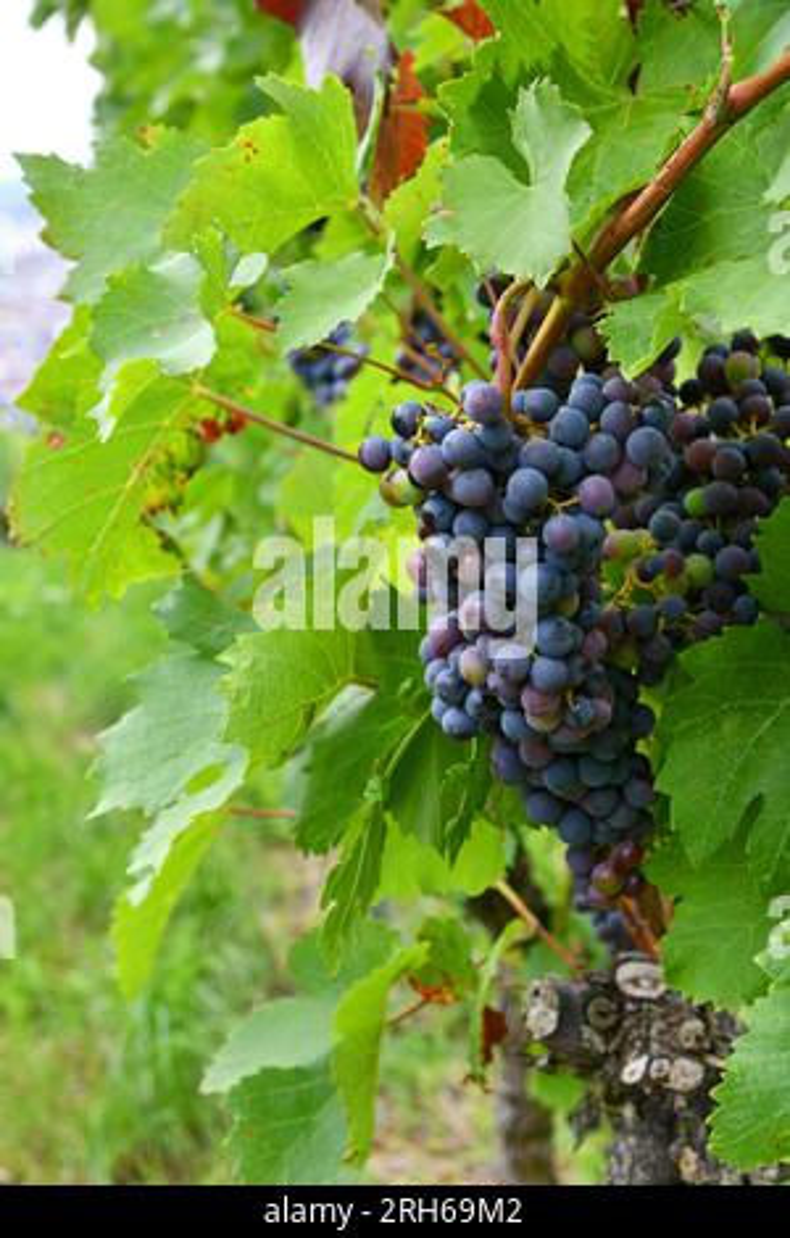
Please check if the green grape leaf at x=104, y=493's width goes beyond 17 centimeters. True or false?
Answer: False
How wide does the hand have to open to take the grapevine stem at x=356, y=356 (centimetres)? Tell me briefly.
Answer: I'd say 0.3 centimeters.
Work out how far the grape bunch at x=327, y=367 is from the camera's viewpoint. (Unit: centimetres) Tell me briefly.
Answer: Around 147.4 centimeters.
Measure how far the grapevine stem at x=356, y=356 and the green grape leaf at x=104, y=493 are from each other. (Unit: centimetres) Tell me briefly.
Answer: Around 12.3 centimeters, point to point.
